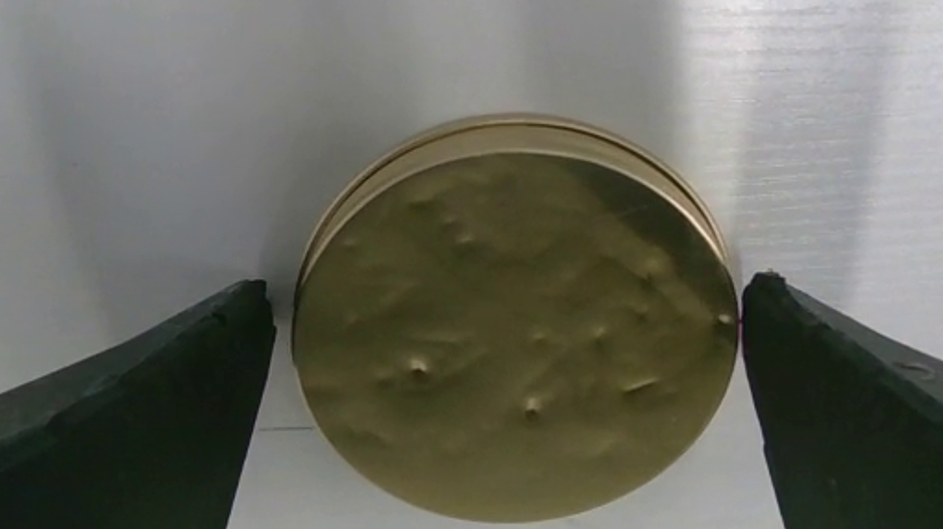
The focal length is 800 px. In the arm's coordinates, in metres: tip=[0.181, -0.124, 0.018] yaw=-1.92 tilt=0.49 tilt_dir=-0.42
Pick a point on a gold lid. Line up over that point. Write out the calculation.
Gold lid: at (518, 306)
Going straight down, the gripper lands at: (504, 292)
Error right in the picture ≈ 0.001 m
Error up in the picture ≈ 0.005 m
Picture right, in the arm's axes = (cos(yaw), sin(yaw)) = (cos(-1.92), sin(-1.92)) = (-0.342, -0.940)
Picture up, in the arm's axes = (-sin(yaw), cos(yaw)) = (0.940, -0.342)
Move = error right × picture right + error up × picture up = 0.001 × (-0.342, -0.940) + 0.005 × (0.940, -0.342) = (0.004, -0.003) m
Target = tip + move = (0.181, -0.124) + (0.004, -0.003) = (0.185, -0.127) m
Length of the move = √(0.004² + (-0.003)²) = 0.005 m
Lined up to begin with (within 0.02 m)? 0.005 < 0.02, so yes
